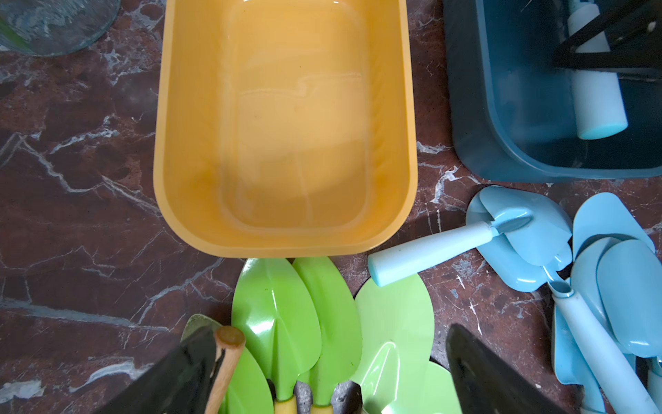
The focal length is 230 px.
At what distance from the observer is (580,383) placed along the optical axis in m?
0.198

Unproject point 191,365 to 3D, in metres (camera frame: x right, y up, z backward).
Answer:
(-0.048, -0.052, -0.081)

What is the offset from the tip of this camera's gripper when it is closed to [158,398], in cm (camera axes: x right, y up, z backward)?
(-4.9, -0.1, 2.9)

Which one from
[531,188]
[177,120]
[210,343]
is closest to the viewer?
[210,343]

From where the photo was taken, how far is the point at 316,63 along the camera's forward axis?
8.88 inches

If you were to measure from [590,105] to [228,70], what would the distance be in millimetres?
310

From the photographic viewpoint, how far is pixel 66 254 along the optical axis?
18.8cm

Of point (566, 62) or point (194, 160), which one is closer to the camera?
point (194, 160)

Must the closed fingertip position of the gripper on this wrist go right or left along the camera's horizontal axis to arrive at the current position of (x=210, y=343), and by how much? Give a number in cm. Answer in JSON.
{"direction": "left", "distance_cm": 4.8}

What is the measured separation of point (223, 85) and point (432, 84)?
204mm

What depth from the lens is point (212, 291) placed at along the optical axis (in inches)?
7.66

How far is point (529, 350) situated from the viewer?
0.682 ft

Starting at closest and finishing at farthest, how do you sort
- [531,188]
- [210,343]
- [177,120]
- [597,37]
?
[210,343] → [177,120] → [597,37] → [531,188]

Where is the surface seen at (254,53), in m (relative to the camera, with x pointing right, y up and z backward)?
(-0.072, 0.136, -0.222)

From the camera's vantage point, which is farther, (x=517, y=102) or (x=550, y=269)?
(x=517, y=102)

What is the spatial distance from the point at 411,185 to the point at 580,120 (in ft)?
0.564

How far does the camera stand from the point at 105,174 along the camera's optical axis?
200 millimetres

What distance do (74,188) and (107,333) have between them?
117mm

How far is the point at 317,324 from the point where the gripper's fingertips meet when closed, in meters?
0.094

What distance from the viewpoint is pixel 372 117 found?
8.56 inches

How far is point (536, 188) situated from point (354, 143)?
18.8 centimetres

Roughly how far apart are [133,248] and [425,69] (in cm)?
31.3

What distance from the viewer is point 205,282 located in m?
0.195

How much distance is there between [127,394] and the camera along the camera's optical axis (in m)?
0.063

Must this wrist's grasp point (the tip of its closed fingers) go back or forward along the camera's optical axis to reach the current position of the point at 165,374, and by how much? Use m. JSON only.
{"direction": "back", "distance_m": 0.025}

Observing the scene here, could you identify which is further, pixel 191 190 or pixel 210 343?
pixel 191 190

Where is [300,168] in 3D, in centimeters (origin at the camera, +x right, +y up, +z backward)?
(-2.7, 3.2, -21.1)
